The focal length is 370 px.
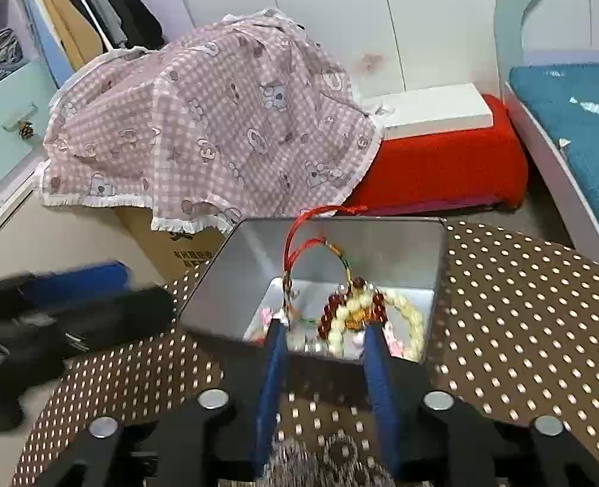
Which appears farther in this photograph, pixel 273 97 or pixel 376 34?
pixel 376 34

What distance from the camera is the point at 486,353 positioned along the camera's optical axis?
7.63 inches

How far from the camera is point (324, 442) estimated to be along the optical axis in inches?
7.51

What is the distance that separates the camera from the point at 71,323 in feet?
0.318

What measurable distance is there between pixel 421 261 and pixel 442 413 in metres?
0.159

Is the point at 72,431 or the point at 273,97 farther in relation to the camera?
the point at 273,97

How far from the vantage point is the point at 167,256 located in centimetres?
110.6

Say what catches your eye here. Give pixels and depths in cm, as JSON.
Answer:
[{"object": "tin", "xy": [372, 241], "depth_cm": 22.7}]

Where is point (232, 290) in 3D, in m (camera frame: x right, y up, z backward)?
(-0.047, -0.033, -0.252)

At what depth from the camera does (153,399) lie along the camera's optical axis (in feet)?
0.818

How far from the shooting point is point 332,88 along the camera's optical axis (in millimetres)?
1097

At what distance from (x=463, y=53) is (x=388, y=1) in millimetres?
336

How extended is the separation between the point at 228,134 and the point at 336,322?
2.265 feet

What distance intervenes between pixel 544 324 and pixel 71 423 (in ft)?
1.241

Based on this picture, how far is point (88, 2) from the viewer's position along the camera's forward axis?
882 mm

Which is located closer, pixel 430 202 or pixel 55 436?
pixel 55 436

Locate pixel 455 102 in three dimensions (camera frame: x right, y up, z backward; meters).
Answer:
(0.521, 0.475, -1.093)

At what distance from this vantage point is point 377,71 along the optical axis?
49.52 inches
